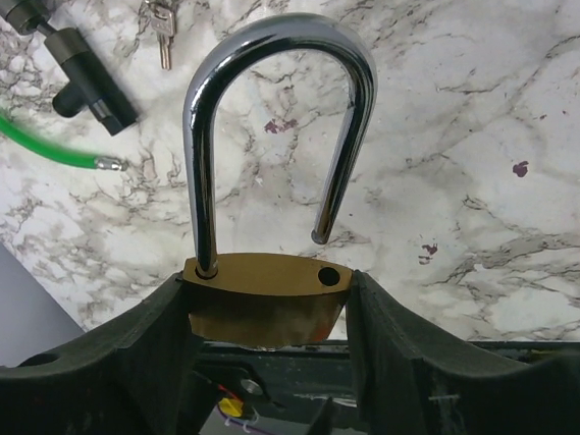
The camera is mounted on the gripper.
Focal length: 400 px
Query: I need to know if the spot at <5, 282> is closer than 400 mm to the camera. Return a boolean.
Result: False
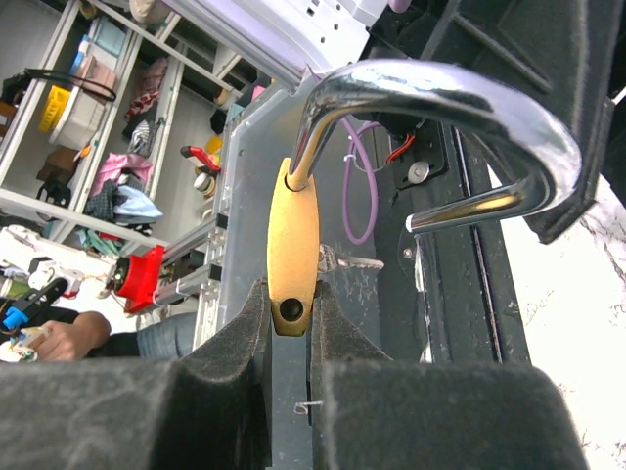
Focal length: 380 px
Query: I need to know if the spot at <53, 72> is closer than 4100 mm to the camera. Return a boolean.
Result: True
